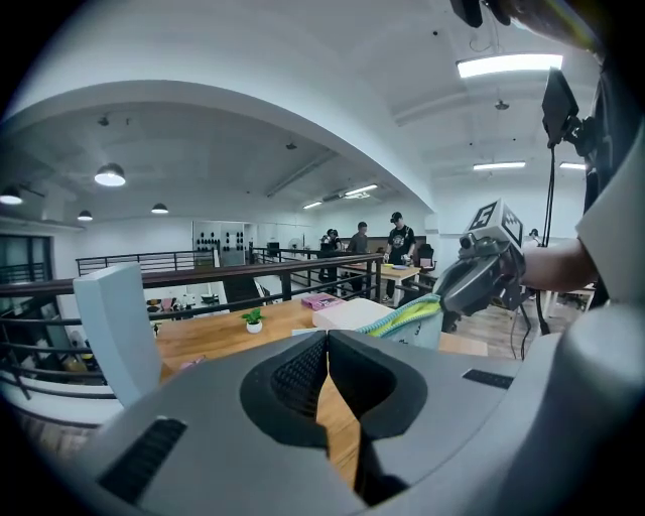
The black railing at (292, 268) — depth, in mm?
Roughly 1060 millimetres.
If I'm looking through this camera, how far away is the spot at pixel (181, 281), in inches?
Roughly 24.6 inches.
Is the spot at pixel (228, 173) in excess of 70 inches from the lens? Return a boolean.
True
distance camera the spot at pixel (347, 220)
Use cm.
Roughly 608.1 centimetres.
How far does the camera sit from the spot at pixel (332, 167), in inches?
Roughly 160.4 inches.
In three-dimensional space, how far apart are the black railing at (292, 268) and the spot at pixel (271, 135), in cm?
Roughly 316.2 centimetres.
